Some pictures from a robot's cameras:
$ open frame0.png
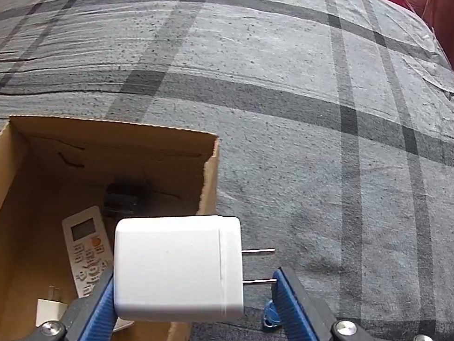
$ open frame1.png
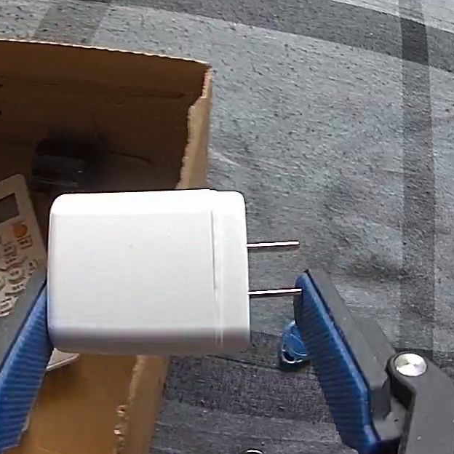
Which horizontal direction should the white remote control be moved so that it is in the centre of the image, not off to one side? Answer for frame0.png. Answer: Right.
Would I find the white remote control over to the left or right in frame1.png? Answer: Left.
